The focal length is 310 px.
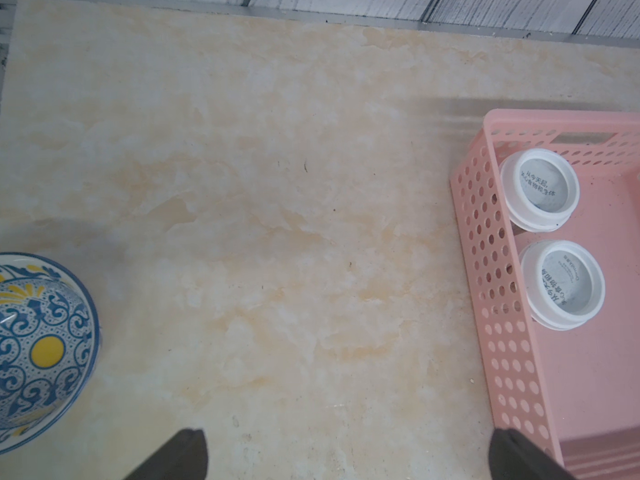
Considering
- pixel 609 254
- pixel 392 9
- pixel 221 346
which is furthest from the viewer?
pixel 392 9

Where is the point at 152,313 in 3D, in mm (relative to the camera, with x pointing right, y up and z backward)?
(-143, -60, -267)

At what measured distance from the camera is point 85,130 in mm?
312

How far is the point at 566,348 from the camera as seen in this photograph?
0.29 metres

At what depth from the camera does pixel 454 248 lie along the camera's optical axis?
0.31 m

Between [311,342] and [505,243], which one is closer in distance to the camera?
[505,243]

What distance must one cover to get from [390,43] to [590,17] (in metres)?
0.30

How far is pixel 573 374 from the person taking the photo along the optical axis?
0.28 meters

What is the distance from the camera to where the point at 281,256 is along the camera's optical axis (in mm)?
293

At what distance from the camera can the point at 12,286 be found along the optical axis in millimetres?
237

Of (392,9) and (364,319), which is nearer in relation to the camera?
(364,319)

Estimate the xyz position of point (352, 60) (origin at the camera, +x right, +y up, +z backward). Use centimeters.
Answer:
(4.0, 19.7, -37.4)

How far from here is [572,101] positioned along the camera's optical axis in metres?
0.39

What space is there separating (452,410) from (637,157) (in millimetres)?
336

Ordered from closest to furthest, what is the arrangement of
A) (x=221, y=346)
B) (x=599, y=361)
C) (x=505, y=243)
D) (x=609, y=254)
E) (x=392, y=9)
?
(x=505, y=243) < (x=221, y=346) < (x=599, y=361) < (x=609, y=254) < (x=392, y=9)

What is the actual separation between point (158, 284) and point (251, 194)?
0.11 metres

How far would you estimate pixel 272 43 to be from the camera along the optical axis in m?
0.37

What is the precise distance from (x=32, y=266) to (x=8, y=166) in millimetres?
127

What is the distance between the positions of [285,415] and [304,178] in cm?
21.0

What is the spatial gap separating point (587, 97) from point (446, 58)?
0.20 m

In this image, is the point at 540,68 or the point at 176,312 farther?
the point at 540,68

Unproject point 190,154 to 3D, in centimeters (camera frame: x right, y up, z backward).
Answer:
(-12.6, 7.7, -31.6)

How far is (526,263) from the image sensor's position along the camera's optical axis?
0.24 m
